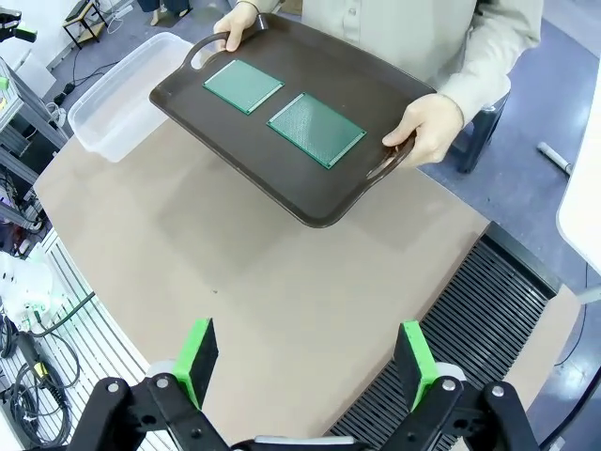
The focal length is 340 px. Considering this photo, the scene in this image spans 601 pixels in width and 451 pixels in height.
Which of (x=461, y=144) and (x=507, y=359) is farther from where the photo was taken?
(x=461, y=144)

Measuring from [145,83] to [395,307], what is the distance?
31.61 inches

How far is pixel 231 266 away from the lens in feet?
1.900

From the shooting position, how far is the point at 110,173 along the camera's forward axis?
0.677 metres

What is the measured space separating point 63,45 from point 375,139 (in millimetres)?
3296

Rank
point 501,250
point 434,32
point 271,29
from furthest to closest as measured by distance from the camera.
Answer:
point 271,29, point 501,250, point 434,32

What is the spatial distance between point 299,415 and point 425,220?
0.397 metres

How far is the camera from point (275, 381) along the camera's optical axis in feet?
1.671

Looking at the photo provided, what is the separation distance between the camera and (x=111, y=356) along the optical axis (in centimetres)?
68.1

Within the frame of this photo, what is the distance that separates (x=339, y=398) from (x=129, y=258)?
0.469m

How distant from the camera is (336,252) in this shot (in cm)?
56.7

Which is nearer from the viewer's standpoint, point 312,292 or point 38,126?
point 312,292

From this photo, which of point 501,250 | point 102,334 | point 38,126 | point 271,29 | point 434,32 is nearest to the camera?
point 434,32

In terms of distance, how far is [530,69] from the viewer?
170.3cm

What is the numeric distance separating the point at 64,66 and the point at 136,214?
2857 millimetres

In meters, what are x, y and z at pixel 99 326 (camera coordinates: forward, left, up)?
(0.706, 0.495, -0.229)

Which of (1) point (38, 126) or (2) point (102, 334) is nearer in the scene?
(2) point (102, 334)

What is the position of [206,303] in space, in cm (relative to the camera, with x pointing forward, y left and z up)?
(56.2, 16.3, -12.2)

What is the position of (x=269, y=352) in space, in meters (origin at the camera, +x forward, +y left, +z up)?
(0.526, 0.050, -0.195)

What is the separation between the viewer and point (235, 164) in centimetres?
45.4

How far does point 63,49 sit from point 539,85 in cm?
389.2

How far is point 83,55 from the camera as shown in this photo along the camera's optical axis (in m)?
2.249

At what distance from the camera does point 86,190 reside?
26.46 inches
